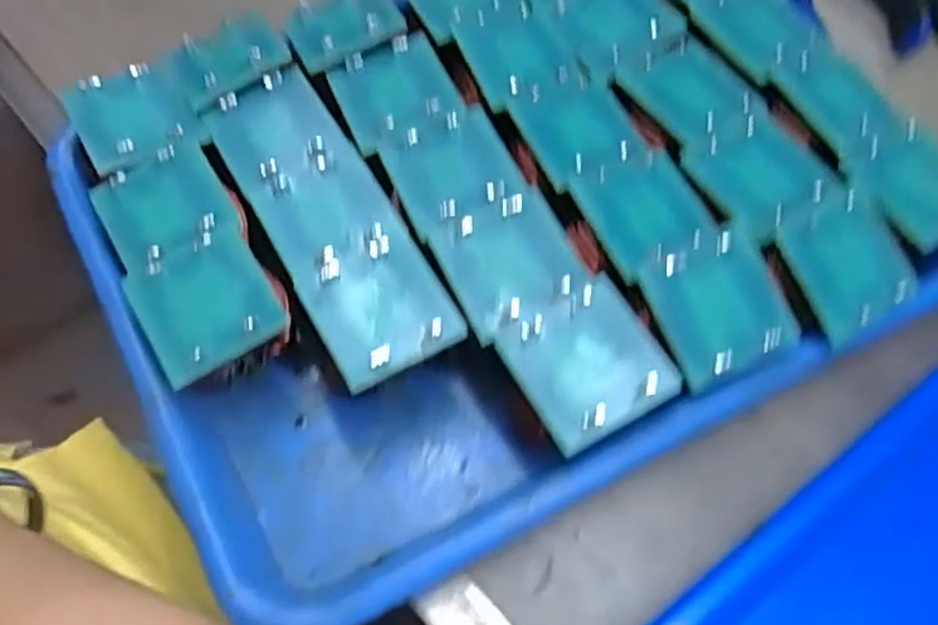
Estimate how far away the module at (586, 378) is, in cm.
24.9
